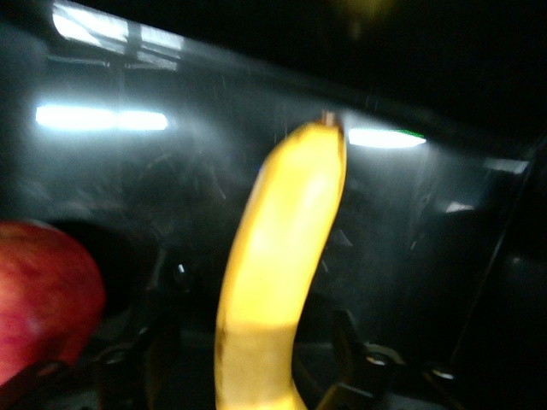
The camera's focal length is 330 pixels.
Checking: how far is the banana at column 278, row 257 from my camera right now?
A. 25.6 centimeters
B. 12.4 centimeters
B
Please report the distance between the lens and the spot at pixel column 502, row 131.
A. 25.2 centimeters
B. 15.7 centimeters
B
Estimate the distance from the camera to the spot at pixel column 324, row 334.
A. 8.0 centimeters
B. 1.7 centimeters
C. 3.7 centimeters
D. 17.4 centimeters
D
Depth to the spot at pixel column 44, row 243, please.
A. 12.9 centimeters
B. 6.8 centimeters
A
